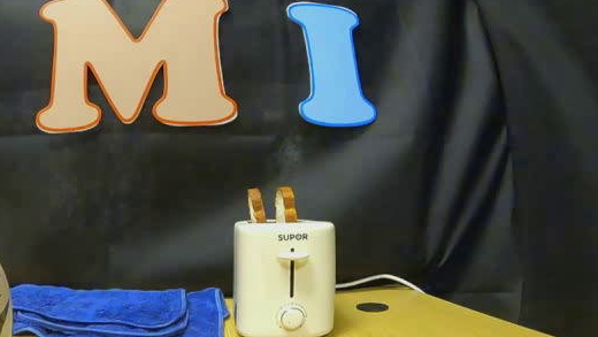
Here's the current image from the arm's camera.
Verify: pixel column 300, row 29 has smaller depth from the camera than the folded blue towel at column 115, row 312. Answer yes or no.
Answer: No
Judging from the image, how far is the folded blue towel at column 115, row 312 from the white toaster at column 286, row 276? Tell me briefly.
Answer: Close to 25.8 cm.
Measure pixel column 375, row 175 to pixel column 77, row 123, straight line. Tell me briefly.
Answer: Approximately 64.6 cm.
